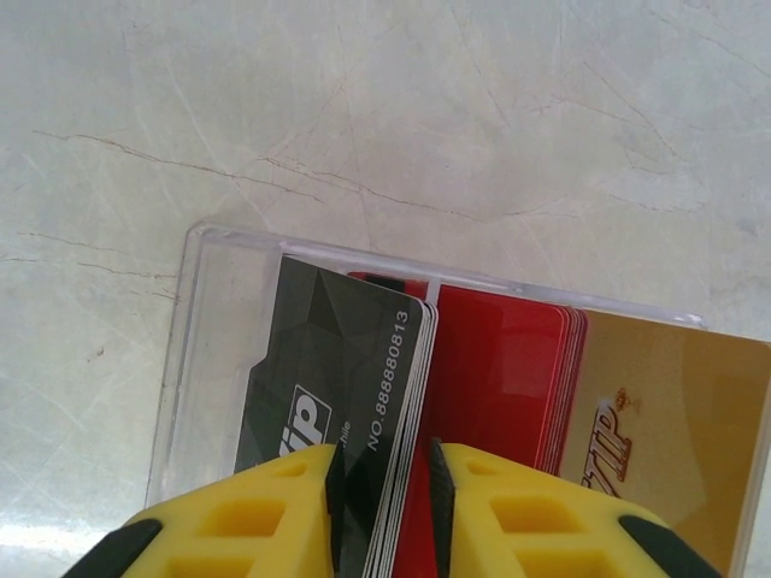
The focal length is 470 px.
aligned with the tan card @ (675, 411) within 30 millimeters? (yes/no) no
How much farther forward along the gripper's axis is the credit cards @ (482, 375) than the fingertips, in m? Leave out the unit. 0.012
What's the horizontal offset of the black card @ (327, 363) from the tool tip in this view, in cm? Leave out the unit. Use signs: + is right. -1.3
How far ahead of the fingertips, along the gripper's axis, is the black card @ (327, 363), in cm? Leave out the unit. 1.4
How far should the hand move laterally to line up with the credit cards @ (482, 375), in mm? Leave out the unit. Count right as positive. 20
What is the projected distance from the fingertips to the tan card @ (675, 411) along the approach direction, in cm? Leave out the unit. 0.9
